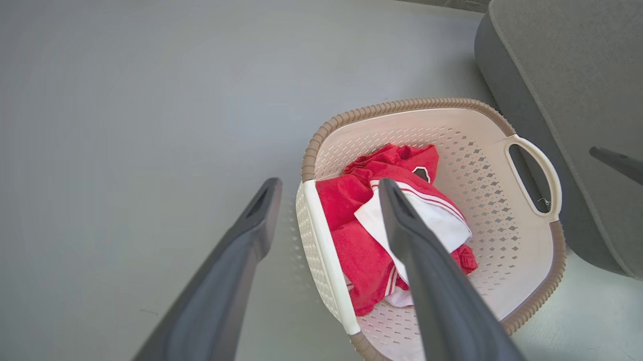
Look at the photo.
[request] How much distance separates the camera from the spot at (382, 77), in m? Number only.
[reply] 0.401
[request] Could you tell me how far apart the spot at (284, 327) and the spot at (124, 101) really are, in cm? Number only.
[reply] 34.4
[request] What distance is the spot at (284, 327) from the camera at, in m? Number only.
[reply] 0.270
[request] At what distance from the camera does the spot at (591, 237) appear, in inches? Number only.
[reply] 11.1
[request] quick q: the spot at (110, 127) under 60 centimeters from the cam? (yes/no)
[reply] Yes.
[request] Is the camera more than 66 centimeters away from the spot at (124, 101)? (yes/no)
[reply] No.
